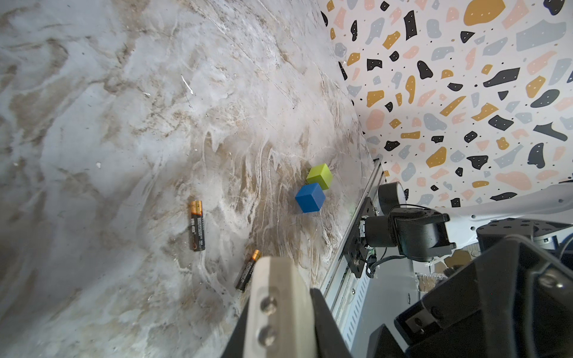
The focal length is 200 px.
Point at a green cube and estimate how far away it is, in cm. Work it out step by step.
Position in the image: (319, 174)
Edge pixels: (309, 170), (332, 180)
Apparent size = sqrt((332 - 309)**2 + (180 - 170)**2) = 25 px
Real size ~ 4.1 cm
Depth = focal length * real size / apparent size = 200 * 4.1 / 25 = 32.8 cm
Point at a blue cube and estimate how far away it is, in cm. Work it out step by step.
Position in the image: (311, 197)
Edge pixels: (299, 204), (323, 192)
Apparent size = sqrt((323 - 299)**2 + (204 - 192)**2) = 27 px
Real size ~ 4.0 cm
Depth = focal length * real size / apparent size = 200 * 4.0 / 27 = 29.6 cm
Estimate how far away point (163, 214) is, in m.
0.172
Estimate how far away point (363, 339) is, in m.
0.379
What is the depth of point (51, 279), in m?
0.121
